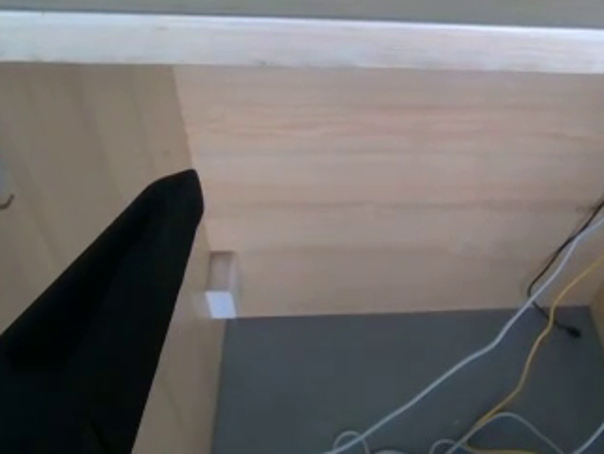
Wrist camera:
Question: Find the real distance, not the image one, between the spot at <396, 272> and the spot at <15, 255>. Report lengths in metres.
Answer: About 0.840 metres apart.

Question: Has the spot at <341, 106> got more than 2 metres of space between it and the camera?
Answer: no

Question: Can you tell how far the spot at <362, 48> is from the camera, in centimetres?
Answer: Approximately 17.5 centimetres.

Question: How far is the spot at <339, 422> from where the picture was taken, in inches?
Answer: Approximately 45.3 inches.

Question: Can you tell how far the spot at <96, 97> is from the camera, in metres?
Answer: Somewhere near 0.562 metres.

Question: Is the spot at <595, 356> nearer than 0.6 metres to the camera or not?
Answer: no

